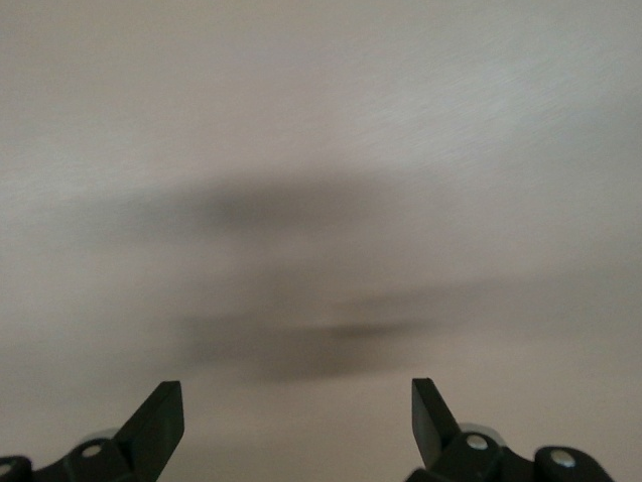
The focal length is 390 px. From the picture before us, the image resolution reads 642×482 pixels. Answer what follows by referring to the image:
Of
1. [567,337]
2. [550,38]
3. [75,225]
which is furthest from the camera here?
[75,225]

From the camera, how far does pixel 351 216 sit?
0.21 metres

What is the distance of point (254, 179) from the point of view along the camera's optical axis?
0.708 ft

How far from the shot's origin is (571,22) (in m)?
0.18

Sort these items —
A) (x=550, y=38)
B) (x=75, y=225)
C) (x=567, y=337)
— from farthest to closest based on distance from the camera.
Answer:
(x=75, y=225) → (x=567, y=337) → (x=550, y=38)

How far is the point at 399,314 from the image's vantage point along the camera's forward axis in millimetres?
222

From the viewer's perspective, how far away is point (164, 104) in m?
0.21

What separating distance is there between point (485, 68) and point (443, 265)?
0.336ft

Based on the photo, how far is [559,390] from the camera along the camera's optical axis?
0.22 m

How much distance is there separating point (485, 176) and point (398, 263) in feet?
0.21

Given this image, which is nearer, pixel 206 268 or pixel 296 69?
pixel 296 69

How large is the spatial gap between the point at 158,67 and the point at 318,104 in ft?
0.29

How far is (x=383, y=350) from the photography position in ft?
0.75

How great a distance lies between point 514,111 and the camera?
0.634 ft

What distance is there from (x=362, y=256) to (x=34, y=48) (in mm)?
215

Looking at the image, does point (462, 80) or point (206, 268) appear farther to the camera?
point (206, 268)

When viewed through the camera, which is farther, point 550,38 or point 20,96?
point 20,96

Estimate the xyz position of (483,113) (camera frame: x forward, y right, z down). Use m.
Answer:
(0.195, 0.082, -0.064)

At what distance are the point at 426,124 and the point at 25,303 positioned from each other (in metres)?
0.27

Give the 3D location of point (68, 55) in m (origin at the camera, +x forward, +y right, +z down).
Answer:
(0.214, -0.139, -0.102)

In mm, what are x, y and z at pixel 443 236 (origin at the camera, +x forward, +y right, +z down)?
(210, 66, -2)

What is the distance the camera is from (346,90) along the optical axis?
20.1cm

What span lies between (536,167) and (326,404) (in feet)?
0.59
